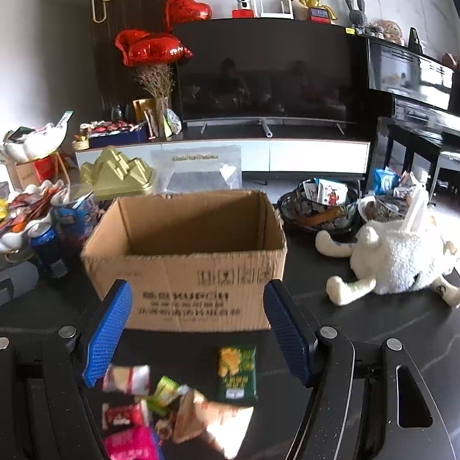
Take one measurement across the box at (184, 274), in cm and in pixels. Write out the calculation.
Actual span ~ 20.5 cm
Opposite edges: (181, 194), (187, 331)
Span in the image = sqrt((187 - 181)**2 + (331 - 194)**2) = 137 px
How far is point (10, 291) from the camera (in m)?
0.100
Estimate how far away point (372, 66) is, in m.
1.055
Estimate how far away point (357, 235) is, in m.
0.405
